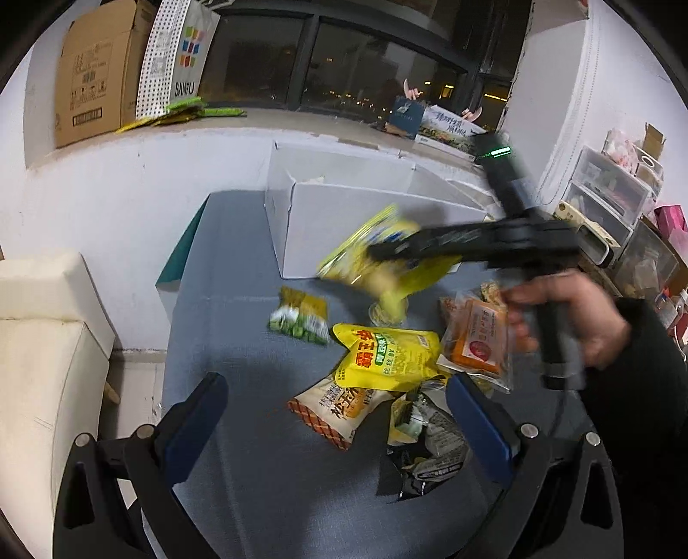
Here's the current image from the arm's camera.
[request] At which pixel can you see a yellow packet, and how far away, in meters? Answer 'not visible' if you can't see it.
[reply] <387, 357>, 0.221 m
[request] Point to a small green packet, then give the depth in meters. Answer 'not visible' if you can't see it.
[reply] <301, 316>, 0.238 m
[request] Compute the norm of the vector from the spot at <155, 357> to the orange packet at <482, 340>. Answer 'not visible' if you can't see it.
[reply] Somewhere around 0.920 m.
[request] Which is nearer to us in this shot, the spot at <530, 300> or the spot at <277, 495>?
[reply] The spot at <277, 495> sits closer.
